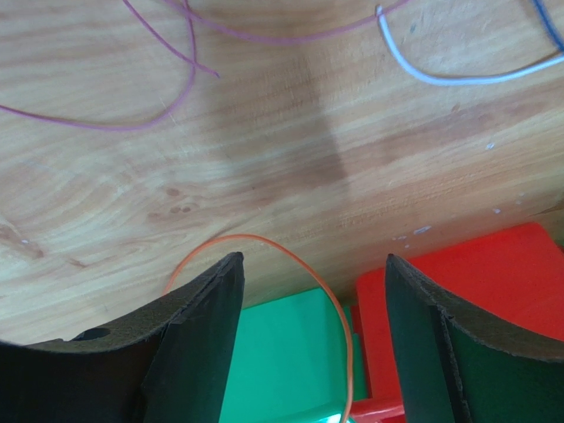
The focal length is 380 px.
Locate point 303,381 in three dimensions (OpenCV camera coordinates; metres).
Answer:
(0.011, 0.081, 0.181)

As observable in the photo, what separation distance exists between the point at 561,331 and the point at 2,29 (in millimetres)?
239

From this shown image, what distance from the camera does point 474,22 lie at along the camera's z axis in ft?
0.426

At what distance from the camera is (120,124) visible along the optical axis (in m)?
0.162

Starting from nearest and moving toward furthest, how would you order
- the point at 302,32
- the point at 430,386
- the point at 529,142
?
the point at 430,386
the point at 302,32
the point at 529,142

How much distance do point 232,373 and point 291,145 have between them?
12.4 cm

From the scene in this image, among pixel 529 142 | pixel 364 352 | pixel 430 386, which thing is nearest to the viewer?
pixel 430 386

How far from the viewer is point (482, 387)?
60 mm

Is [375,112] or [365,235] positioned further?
[365,235]

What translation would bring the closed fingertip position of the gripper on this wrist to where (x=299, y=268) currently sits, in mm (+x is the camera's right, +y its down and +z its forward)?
(-3, 12, 68)

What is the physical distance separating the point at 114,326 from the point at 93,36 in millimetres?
108

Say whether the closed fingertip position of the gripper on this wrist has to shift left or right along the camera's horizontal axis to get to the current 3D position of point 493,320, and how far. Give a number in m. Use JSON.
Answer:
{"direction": "right", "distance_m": 0.034}

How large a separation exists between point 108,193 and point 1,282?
102 millimetres

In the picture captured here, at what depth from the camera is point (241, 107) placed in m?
0.155

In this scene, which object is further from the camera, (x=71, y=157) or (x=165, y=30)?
(x=71, y=157)

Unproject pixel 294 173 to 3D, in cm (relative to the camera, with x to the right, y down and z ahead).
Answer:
(0.6, -1.7, 17.4)

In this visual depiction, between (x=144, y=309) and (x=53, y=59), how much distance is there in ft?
0.351

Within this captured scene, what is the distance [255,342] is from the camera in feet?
0.699

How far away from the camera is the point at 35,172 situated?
17.9 centimetres

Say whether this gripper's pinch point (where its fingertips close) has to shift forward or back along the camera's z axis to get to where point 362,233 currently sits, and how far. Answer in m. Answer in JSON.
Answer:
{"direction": "forward", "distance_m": 0.049}

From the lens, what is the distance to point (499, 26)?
0.130 metres

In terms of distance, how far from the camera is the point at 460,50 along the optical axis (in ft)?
0.447

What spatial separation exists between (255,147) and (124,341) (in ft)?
0.371

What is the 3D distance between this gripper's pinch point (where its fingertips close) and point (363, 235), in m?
0.059

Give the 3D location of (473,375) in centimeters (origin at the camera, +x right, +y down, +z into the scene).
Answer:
(3.3, 2.8, 6.3)

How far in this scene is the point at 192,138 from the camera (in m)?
0.165

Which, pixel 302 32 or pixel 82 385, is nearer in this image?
pixel 82 385
